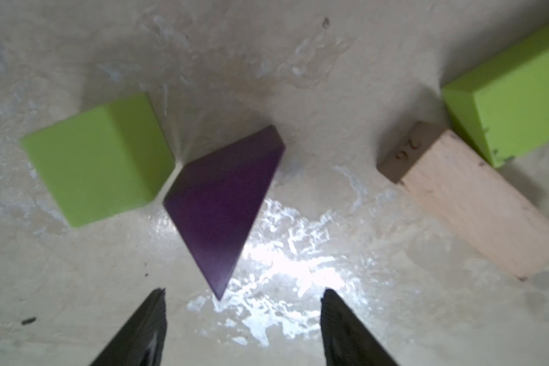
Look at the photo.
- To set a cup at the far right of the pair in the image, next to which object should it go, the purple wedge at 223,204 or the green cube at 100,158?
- the purple wedge
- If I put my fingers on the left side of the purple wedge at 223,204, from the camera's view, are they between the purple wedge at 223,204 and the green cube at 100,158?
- yes
